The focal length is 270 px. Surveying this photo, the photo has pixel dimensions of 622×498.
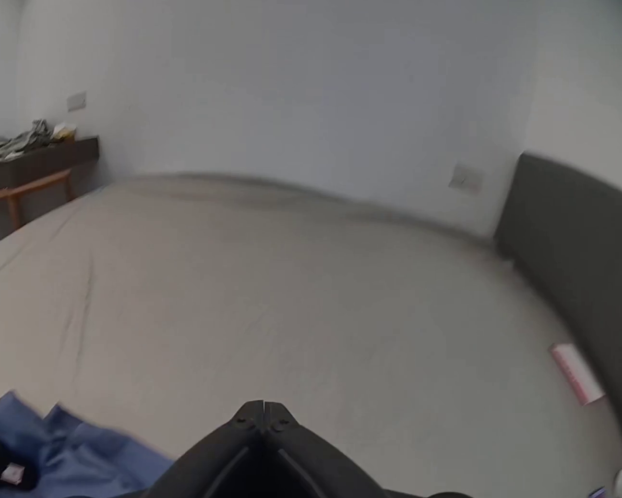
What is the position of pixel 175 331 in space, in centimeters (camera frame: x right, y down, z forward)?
(-21.7, 13.0, 38.8)

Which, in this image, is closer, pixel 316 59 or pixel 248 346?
pixel 248 346

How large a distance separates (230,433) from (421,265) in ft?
2.65

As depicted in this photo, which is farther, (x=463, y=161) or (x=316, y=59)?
(x=463, y=161)

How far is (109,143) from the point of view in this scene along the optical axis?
1235mm

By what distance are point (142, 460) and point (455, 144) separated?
151.2 centimetres

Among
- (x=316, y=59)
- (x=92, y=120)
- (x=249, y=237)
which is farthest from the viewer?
(x=92, y=120)

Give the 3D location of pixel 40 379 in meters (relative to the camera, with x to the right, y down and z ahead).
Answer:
(-0.384, 0.176, 0.223)

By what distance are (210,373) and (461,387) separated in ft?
1.38

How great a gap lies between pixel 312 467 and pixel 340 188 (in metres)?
1.31

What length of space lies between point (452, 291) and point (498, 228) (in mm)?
867

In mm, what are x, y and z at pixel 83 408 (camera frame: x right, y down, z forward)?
(-286, 197, 219)

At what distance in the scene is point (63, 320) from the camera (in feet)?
1.09

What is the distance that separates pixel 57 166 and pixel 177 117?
2.261 ft

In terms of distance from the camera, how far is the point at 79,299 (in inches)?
15.35

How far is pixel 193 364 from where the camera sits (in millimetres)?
338

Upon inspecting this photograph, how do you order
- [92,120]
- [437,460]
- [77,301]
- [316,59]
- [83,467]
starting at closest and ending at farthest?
[83,467] → [437,460] → [77,301] → [316,59] → [92,120]

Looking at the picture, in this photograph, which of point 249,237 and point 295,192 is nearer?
point 249,237

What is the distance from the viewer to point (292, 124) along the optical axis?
47.07 inches

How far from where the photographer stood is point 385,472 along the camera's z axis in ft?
0.82

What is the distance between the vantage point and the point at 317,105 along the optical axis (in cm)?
115.3

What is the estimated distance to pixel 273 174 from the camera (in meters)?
1.30

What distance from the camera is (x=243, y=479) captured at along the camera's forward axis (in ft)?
0.20
